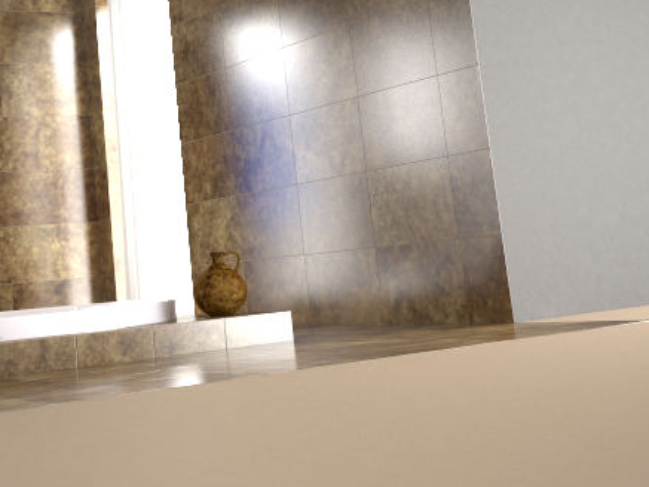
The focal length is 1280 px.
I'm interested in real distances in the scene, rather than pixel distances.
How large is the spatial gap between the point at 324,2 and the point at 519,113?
1.28 meters

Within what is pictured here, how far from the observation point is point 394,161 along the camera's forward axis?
602 centimetres

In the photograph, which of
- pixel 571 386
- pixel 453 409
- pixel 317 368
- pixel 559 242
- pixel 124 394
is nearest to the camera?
pixel 453 409

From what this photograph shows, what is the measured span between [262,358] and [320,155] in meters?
2.04

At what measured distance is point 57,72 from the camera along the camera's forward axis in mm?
8496

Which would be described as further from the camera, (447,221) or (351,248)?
(351,248)

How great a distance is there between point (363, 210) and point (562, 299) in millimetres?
1068

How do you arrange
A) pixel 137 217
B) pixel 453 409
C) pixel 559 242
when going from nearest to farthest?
pixel 453 409
pixel 559 242
pixel 137 217

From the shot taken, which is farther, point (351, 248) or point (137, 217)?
point (137, 217)

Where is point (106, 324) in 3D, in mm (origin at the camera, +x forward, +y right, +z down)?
(5265, -881, 319)

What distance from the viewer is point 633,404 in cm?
254

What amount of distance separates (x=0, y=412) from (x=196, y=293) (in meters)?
2.17

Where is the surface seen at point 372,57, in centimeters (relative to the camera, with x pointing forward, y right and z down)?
(608, 23, -88)

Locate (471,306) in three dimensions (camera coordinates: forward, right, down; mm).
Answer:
(5688, 615, 248)

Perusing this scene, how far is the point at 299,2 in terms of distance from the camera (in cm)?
653

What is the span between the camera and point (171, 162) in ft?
28.0

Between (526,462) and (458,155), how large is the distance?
12.3 ft

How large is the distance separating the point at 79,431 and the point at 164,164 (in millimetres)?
5776

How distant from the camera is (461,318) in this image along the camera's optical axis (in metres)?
5.75

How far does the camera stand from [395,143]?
6000mm

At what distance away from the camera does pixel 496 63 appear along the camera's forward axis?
5566 millimetres

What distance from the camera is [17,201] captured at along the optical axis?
27.2 ft

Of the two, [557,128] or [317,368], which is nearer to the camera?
[317,368]
